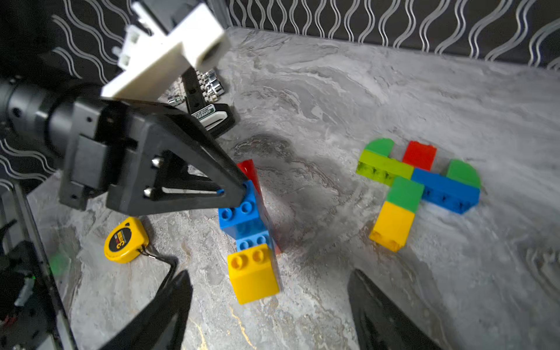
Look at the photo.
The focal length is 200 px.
[INFO] measured distance the yellow lego brick at pixel (391, 229) to the blue brick at pixel (456, 196) (millimeters): 81
[INFO] object length the yellow lego brick at pixel (391, 229) (millimeters): 47
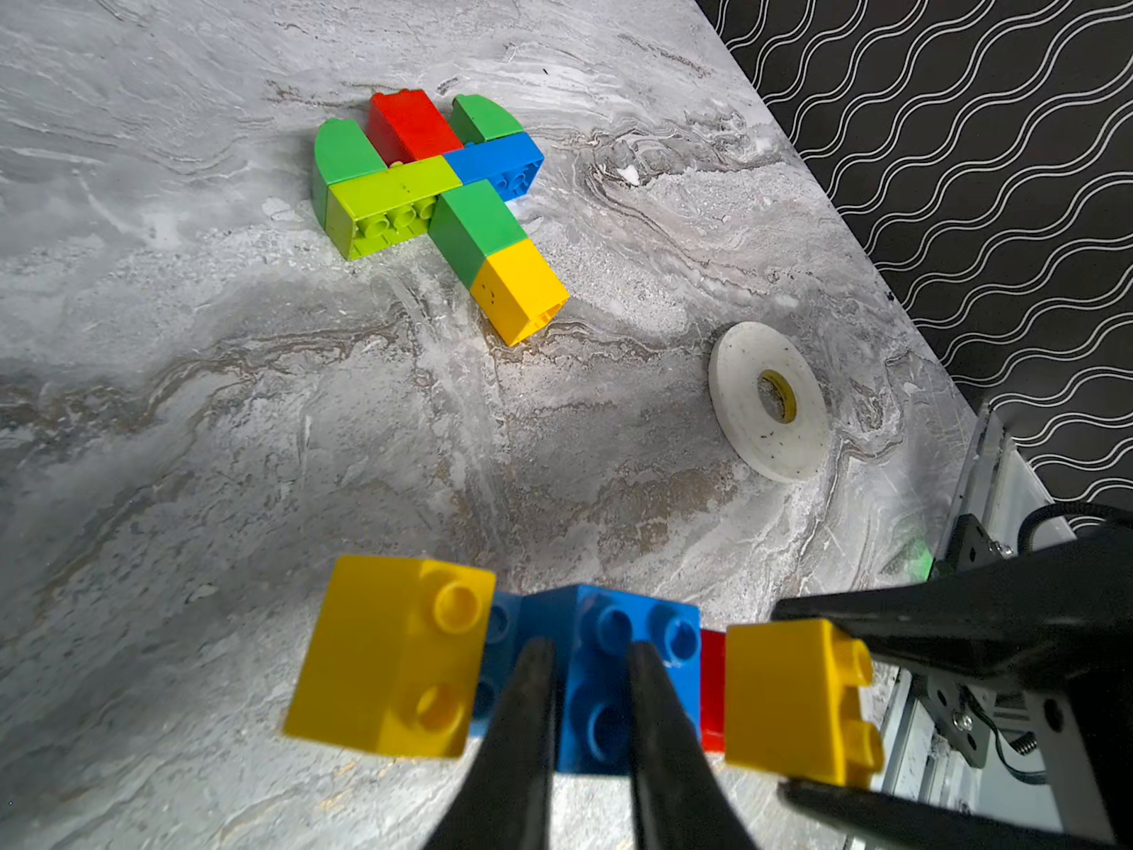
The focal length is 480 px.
[INFO] measured distance the blue brick at pixel (594, 621) to the white tape roll at pixel (783, 447) (millimeters): 287
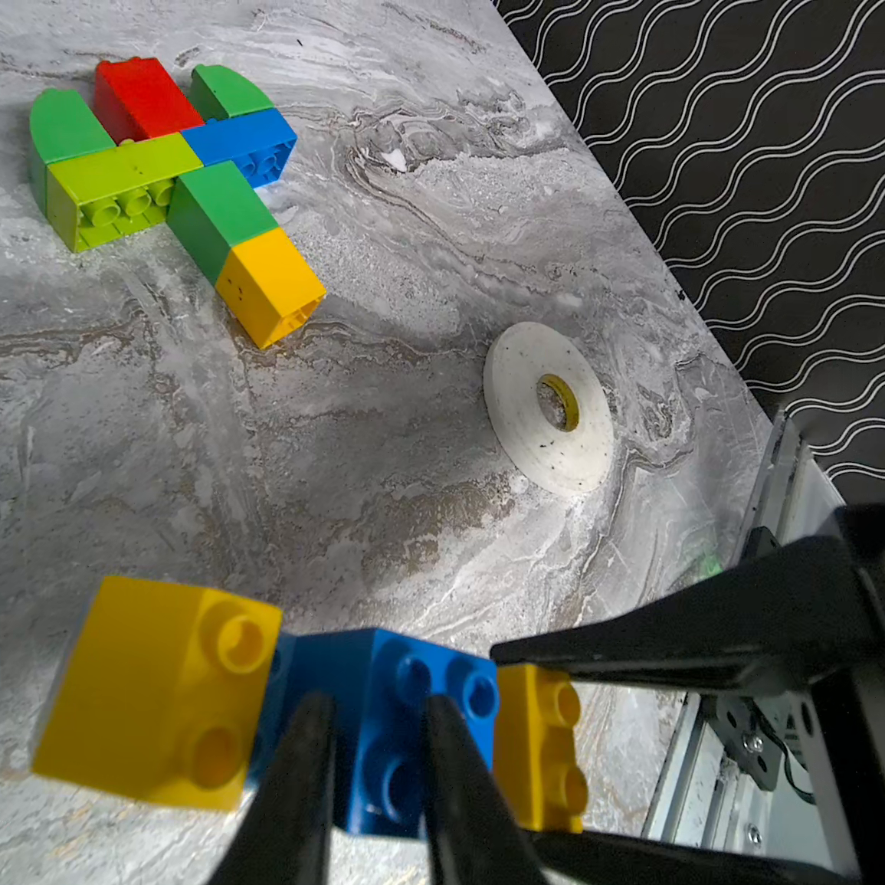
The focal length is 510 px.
[INFO] measured distance the white tape roll at pixel (535, 358) to the yellow lego brick at pixel (162, 681) (millimeters): 328
